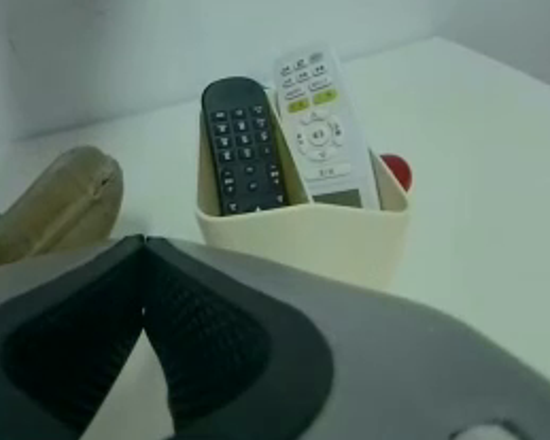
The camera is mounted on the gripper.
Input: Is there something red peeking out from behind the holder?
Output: Yes, something red and rounded.
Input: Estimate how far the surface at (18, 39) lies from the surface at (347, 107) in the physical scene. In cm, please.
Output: 46.4cm.
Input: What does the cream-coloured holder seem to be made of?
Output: Plastic
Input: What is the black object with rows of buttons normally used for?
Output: It is normally used to control a device such as a TV from a distance.
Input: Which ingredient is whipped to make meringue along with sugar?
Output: Egg whites
